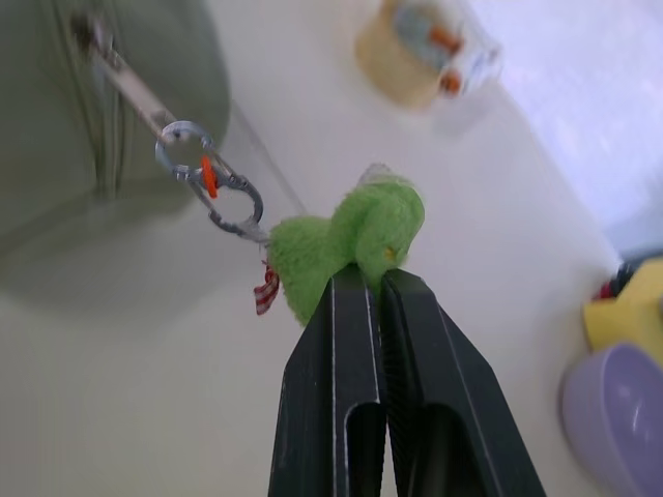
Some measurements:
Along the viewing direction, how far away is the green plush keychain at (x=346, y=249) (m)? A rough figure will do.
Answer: I'd say 0.10 meters.
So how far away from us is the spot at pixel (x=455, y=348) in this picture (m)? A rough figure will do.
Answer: I'd say 0.07 meters.
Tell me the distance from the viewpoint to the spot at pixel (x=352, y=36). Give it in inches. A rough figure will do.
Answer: Close to 17 inches.
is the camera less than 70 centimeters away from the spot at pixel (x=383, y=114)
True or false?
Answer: true
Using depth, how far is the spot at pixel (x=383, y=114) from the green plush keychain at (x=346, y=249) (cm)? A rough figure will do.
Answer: Looks like 35 centimeters.
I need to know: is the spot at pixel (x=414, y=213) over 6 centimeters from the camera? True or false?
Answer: true
